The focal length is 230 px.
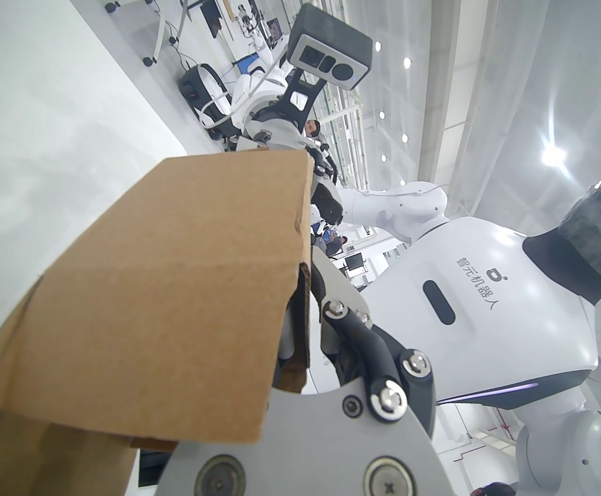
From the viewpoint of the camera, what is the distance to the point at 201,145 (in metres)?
2.118

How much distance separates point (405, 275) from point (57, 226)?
0.472 m

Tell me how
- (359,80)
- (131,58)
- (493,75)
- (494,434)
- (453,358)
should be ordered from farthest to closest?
(494,434) > (493,75) > (131,58) > (453,358) > (359,80)

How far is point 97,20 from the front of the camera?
121.7 cm

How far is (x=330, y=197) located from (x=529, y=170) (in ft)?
16.751

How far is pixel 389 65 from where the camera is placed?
473.7 cm

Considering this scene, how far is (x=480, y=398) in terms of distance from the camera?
0.934 feet

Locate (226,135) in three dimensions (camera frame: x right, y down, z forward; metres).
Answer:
(-0.845, -1.208, 2.354)

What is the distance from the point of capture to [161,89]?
1746 millimetres

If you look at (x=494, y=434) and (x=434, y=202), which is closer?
(x=434, y=202)

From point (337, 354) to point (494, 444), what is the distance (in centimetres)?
764.0

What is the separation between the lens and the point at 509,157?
381.4 centimetres

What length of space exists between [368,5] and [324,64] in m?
6.142

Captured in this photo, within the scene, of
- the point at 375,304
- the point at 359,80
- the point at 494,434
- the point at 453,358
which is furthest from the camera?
the point at 494,434

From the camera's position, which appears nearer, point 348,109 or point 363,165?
point 348,109

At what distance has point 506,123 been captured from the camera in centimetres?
360.7

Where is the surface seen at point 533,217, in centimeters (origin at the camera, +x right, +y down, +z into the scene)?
(395.1, -52.9, 365.6)

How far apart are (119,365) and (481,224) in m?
0.472

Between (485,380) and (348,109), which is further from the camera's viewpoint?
(348,109)

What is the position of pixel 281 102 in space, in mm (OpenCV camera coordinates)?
(-27, -162, 245)

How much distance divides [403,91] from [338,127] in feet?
5.342

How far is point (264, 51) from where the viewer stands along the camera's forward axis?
1926 millimetres

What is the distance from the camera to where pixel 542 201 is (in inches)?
133.90
